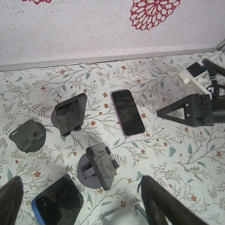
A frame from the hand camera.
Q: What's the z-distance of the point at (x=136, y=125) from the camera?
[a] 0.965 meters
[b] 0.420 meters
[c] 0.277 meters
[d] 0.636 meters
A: b
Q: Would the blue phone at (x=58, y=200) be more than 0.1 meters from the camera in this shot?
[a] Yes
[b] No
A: a
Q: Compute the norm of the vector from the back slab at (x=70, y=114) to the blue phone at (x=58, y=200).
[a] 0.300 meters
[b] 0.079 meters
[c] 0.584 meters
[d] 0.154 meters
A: d
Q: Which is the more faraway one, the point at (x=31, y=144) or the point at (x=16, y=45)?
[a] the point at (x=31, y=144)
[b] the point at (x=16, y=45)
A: b
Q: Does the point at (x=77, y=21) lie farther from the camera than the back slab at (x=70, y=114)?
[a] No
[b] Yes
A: b
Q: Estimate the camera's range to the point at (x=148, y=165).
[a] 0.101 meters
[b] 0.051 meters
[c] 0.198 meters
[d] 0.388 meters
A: d
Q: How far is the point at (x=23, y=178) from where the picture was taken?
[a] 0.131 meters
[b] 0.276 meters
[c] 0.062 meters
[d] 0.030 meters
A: b
